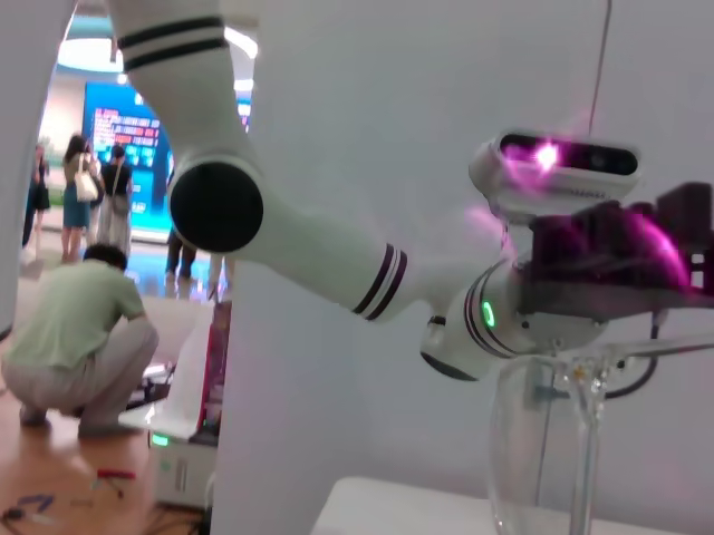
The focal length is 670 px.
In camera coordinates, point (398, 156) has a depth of 0.77 metres.
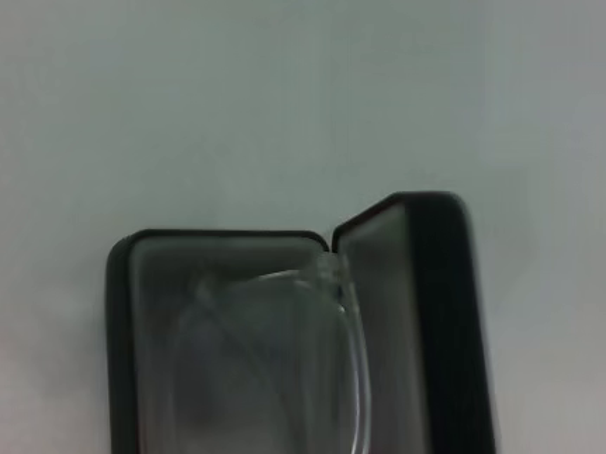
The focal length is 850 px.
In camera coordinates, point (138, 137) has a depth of 0.24 metres.
